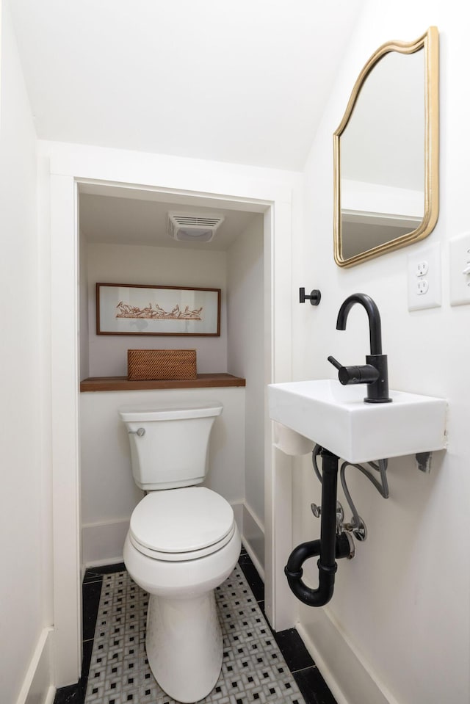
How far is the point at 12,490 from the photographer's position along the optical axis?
93cm

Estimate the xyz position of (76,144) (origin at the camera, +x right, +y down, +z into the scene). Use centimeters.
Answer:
(-53, -69, 119)

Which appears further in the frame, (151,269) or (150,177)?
(151,269)

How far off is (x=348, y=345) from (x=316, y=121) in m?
0.81

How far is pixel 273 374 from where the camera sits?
1.40 metres

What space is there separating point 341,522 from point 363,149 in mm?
1107

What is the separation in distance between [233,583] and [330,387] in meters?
1.19

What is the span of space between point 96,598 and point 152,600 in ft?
1.36

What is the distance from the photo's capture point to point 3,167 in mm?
857

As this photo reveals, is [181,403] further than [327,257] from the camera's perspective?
Yes

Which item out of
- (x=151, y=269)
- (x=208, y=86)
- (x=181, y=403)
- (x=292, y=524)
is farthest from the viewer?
(x=151, y=269)

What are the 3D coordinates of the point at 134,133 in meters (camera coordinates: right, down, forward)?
(-0.34, -0.74, 1.19)

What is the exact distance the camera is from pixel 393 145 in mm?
907

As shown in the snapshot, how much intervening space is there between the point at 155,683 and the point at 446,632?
3.25ft

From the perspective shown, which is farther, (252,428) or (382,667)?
(252,428)

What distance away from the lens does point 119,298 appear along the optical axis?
2.14 meters

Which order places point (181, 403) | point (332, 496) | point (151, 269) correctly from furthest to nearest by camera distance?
point (151, 269) > point (181, 403) > point (332, 496)

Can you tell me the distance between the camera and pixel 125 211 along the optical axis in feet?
5.68

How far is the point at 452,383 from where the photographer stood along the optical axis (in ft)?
2.41

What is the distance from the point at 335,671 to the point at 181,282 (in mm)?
1981

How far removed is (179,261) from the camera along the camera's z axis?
2.28 meters

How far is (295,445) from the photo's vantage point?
1137mm

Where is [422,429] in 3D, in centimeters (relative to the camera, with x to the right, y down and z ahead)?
(39, 16, 73)
